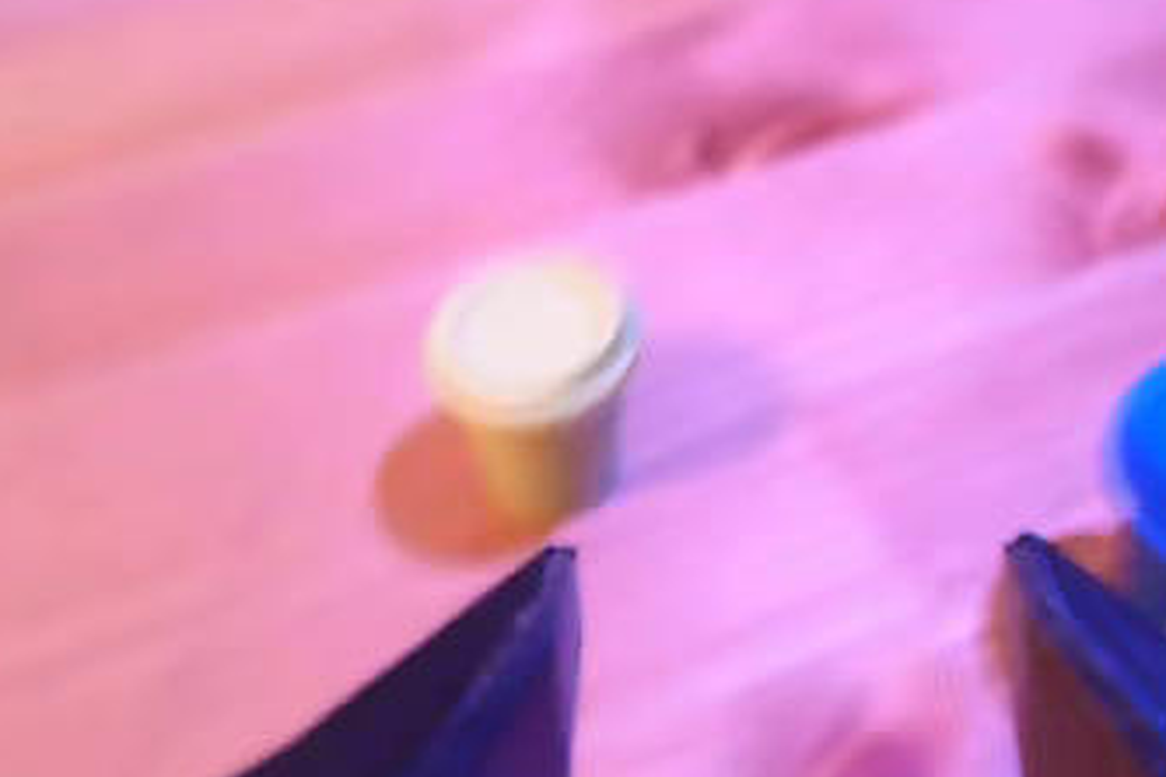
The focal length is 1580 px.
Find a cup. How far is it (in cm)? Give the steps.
Location: (537, 341)
Opposite edges: (490, 271), (607, 490)
Size in the image = sqrt((607 - 490)^2 + (490 - 271)^2) = 248 px
Physical size ≈ 3.7 cm
Depth = focal length * physical size / size in the image = 1580 * 3.7 / 248 = 23.6 cm
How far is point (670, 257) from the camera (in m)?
0.273
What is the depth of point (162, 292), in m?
0.268
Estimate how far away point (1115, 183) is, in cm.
28.4
